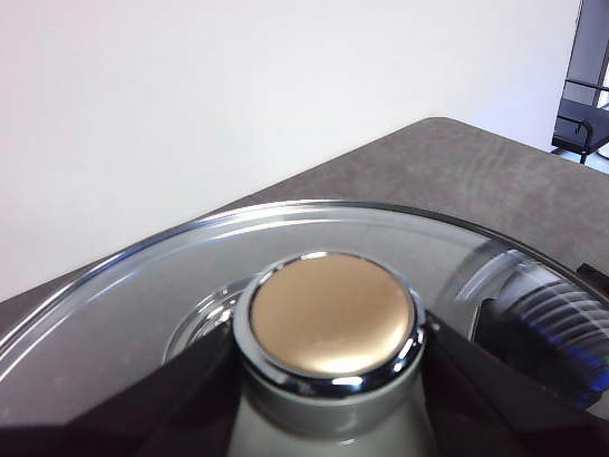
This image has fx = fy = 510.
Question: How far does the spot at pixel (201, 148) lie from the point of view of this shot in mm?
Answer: 882

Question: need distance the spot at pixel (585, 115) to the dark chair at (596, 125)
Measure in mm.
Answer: 81

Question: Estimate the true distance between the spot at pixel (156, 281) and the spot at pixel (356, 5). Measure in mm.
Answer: 893

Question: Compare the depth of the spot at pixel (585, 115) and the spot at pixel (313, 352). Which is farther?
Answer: spot at pixel (585, 115)

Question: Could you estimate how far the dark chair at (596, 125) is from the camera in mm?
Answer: 1924

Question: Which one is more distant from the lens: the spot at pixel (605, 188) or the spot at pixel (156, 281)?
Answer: spot at pixel (605, 188)

